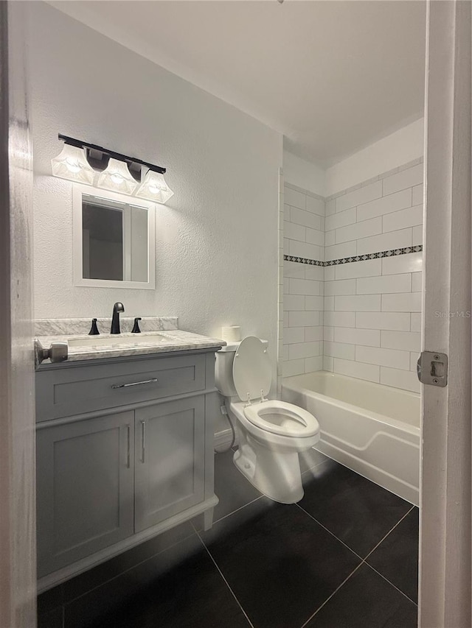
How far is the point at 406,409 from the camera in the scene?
2.13 metres

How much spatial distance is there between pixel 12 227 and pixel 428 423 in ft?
2.25

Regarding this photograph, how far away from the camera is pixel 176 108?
1794 millimetres

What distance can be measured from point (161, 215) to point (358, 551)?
6.67ft

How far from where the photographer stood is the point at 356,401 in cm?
250

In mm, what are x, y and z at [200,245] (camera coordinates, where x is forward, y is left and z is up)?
(1908, 245, 479)

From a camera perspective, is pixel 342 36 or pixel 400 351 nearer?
pixel 342 36

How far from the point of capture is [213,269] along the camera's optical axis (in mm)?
1976

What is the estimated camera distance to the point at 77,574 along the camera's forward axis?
1009 millimetres

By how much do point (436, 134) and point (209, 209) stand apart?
5.37ft

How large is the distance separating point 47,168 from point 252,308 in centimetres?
152

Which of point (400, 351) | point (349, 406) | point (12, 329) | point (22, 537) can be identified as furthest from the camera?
point (400, 351)

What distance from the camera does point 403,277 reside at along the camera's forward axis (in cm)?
224

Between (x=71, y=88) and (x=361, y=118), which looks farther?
(x=361, y=118)

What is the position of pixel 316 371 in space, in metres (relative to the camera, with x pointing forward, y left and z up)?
(2.79, -0.82, -0.59)

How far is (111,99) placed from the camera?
1564 mm

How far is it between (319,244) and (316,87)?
1317 mm

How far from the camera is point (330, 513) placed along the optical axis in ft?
4.65

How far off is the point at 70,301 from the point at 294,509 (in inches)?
64.1

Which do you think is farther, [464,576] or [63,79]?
[63,79]

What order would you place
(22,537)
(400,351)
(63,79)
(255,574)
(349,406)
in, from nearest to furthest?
(22,537)
(255,574)
(63,79)
(349,406)
(400,351)

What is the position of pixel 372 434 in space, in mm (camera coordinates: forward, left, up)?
(1692, -847, -749)

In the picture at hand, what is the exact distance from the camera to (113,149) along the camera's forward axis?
1.58 meters
